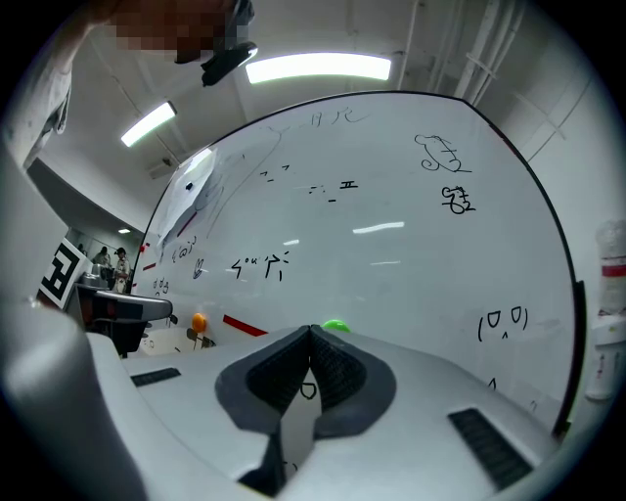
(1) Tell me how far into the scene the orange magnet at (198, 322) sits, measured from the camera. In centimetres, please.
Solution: roughly 17.6 centimetres
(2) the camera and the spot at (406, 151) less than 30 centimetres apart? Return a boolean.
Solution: true
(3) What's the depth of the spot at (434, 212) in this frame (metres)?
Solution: roughly 0.144 metres
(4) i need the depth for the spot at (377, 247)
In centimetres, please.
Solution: roughly 15.2 centimetres
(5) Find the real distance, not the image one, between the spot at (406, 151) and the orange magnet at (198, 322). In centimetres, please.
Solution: roughly 41.8 centimetres
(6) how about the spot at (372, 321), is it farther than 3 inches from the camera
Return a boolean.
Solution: true
